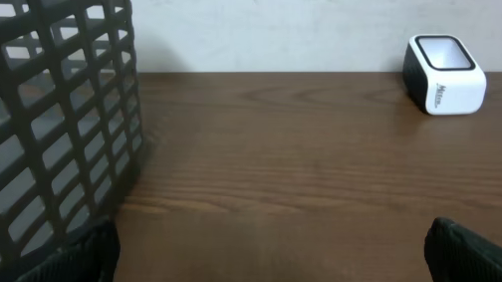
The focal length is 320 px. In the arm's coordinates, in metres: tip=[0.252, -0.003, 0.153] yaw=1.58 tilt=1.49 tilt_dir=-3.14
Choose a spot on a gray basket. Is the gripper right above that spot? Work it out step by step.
Gray basket: at (45, 132)
Going straight down, the gripper lands: below the picture
Gap right in the picture ≈ -0.137 m
Gap up in the picture ≈ 0.101 m
Picture right, in the arm's axes = (cos(yaw), sin(yaw)) = (cos(1.58), sin(1.58)) = (-0.009, 1.000)
Picture up, in the arm's axes = (-sin(yaw), cos(yaw)) = (-1.000, -0.009)
Move = gap right × picture right + gap up × picture up = -0.137 × (-0.009, 1.000) + 0.101 × (-1.000, -0.009) = (-0.100, -0.138) m
Target = tip + move = (0.252, -0.003) + (-0.100, -0.138) = (0.152, -0.141) m
Length of the move = √((-0.100)² + (-0.138)²) = 0.170 m
Lined up (within 0.02 m)? 0.170 ≥ 0.02, so no
